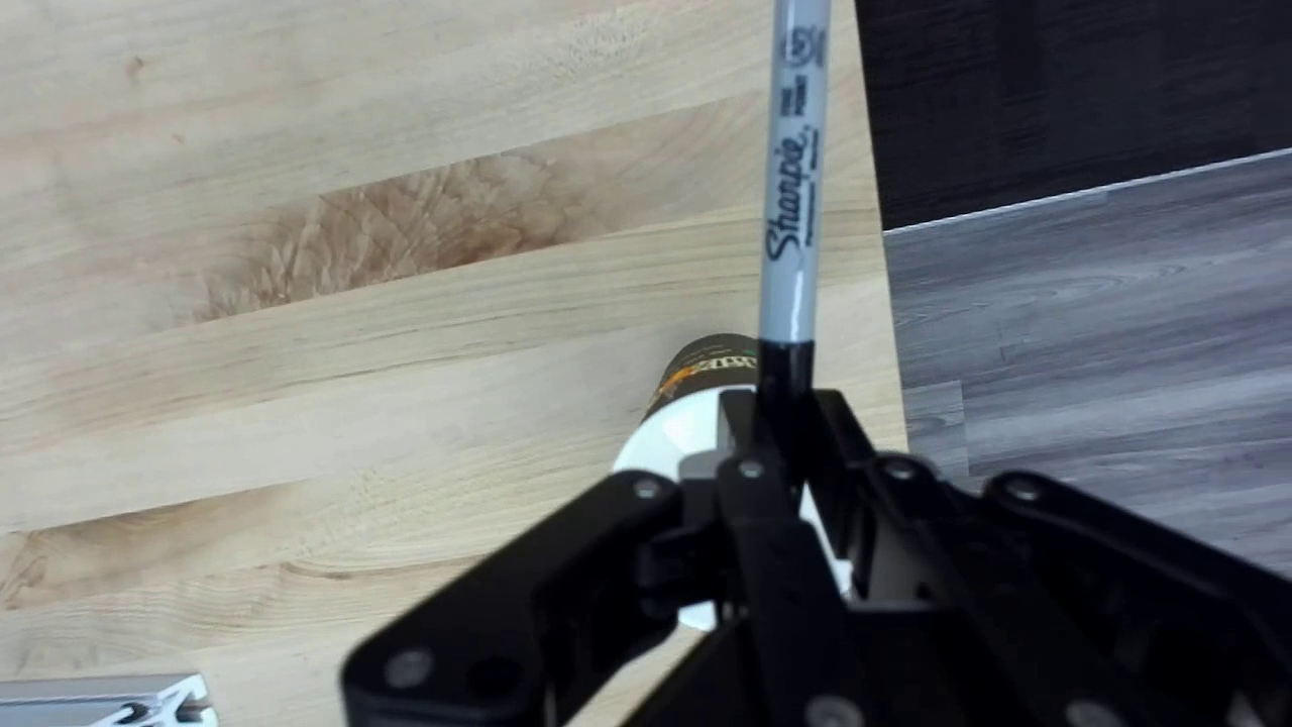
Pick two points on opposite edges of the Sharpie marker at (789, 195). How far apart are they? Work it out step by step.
Real size: about 1.1 cm
Edges: (766, 195), (820, 197)
Size in pixels = sqrt((820 - 766)^2 + (197 - 195)^2) = 54 px
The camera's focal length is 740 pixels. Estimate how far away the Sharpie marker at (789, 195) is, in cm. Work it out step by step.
Distance = focal length * real size / size in pixels = 740 * 1.1 / 54 = 15.1 cm
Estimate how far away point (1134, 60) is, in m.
1.052
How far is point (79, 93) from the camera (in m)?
0.307
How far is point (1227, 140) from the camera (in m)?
1.082
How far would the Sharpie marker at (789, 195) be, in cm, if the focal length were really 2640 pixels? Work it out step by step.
Distance = focal length * real size / size in pixels = 2640 * 1.1 / 54 = 53.8 cm
